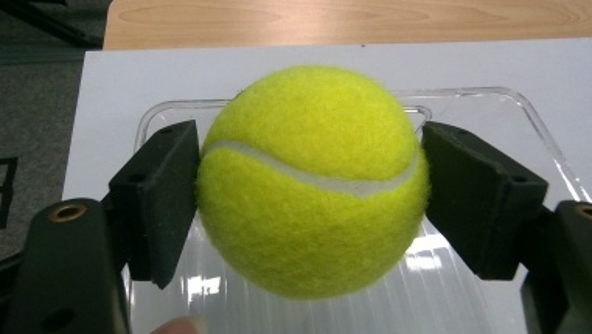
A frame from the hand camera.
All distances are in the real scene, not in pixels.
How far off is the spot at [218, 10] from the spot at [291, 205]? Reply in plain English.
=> A string stretched from the spot at [291, 205] to the spot at [218, 10] would measure 29 cm.
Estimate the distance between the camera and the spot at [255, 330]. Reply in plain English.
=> From where the picture was taken, the spot at [255, 330] is about 16 cm away.
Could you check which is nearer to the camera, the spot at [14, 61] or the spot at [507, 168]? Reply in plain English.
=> Looking at the spot at [14, 61] and the spot at [507, 168], what sits nearer the lens is the spot at [507, 168].
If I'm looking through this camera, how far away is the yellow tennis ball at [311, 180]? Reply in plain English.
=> The yellow tennis ball at [311, 180] is at a depth of 7 cm.
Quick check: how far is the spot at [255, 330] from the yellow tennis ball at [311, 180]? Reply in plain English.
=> The yellow tennis ball at [311, 180] lies at a distance from the spot at [255, 330] of about 12 cm.
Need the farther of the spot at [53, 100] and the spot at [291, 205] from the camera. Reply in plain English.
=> Given the spot at [53, 100] and the spot at [291, 205], the farther one from the lens is the spot at [53, 100].
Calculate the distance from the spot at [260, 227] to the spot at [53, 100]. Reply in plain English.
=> distance from the spot at [260, 227] to the spot at [53, 100] is roughly 120 cm
